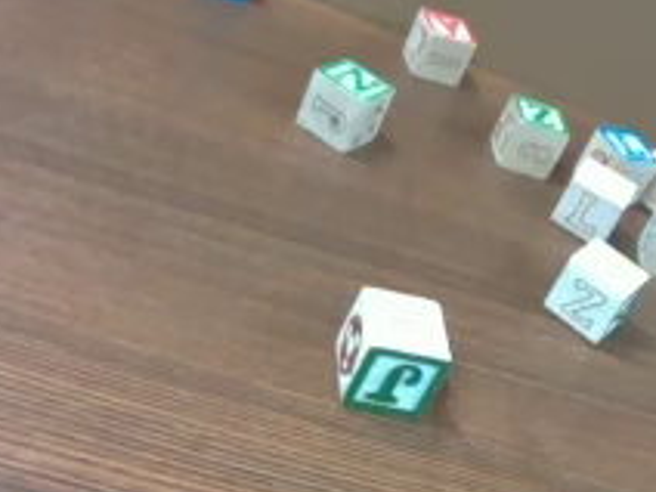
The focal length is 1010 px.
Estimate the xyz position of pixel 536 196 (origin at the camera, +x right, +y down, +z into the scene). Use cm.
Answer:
(10.8, -2.5, 51.3)

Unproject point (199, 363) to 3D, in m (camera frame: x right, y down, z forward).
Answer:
(-0.039, 0.038, 0.346)

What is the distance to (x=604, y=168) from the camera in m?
0.49

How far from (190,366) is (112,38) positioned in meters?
0.21

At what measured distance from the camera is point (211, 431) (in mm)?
325

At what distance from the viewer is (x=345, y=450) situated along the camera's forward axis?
33.5cm

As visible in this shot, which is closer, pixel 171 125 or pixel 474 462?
pixel 474 462

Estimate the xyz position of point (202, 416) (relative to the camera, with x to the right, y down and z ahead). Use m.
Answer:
(-0.036, 0.052, 0.328)

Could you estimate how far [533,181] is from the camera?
0.53 metres

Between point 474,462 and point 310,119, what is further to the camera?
point 310,119

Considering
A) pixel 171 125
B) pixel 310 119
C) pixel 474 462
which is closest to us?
pixel 474 462

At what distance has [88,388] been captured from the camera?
1.064 ft

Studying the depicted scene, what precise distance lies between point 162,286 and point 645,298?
0.23 m

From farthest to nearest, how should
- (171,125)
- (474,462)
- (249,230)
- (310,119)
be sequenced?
(310,119) → (171,125) → (249,230) → (474,462)

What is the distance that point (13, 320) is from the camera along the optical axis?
1.107ft

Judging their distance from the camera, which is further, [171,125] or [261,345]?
[171,125]

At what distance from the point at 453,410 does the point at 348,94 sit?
0.17 metres

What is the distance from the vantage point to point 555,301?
43.1 cm

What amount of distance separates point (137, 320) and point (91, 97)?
5.27 inches

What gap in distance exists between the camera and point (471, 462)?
1.134 feet

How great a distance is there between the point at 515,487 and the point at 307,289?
10.9 centimetres

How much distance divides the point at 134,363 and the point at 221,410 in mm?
31

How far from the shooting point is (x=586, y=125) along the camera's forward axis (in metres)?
0.60
